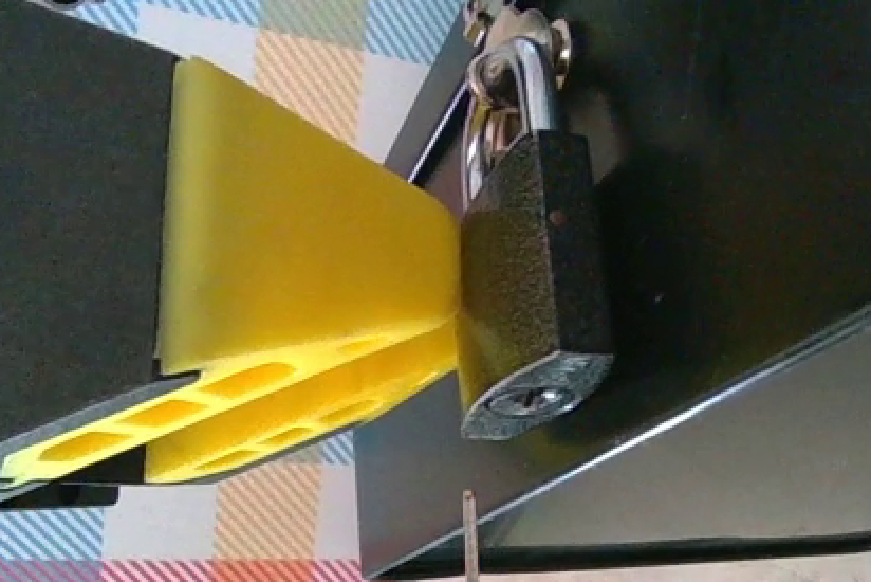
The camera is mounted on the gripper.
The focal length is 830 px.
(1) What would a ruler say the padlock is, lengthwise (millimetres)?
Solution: 50 mm.
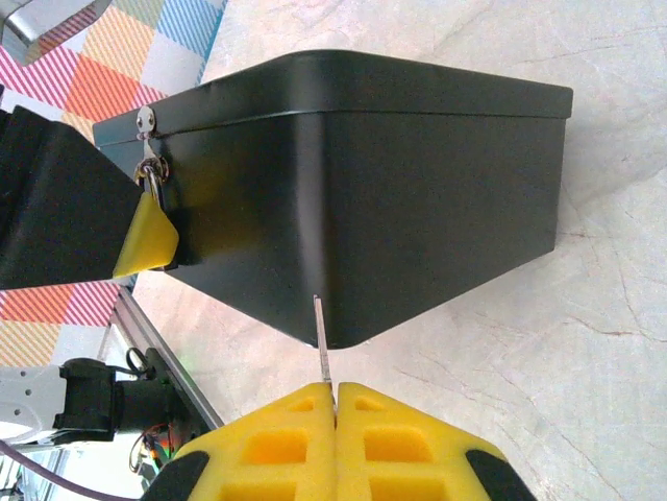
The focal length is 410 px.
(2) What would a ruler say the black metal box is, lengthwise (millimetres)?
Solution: 192 mm.
